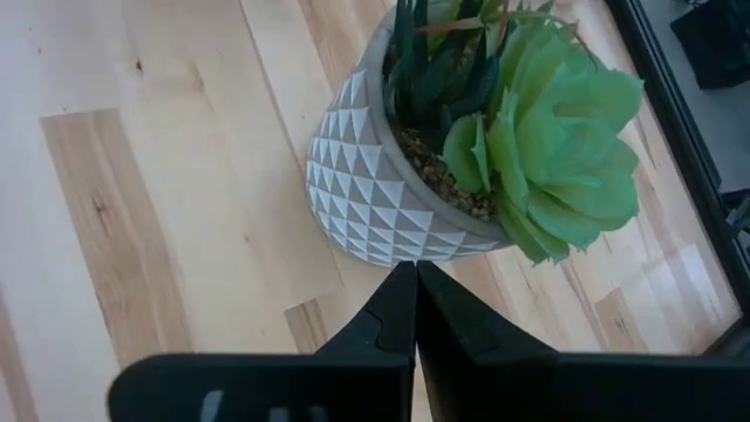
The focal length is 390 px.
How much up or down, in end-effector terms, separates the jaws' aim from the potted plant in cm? 2.5 up
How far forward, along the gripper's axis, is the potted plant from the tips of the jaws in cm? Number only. 4.2
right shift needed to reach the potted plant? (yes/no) Yes
